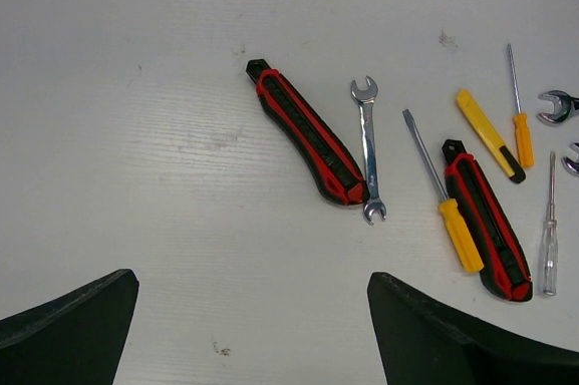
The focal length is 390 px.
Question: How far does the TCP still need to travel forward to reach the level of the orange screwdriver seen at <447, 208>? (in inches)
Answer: Still 6.3 inches.

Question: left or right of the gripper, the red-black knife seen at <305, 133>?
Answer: Pretty sure it's right.

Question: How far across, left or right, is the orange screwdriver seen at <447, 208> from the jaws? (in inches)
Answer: For the orange screwdriver seen at <447, 208>: 6.6 inches right.

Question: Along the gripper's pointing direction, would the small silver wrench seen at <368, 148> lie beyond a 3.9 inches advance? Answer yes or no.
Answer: yes

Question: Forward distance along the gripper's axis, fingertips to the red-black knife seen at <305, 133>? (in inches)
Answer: That'd be 8.0 inches.

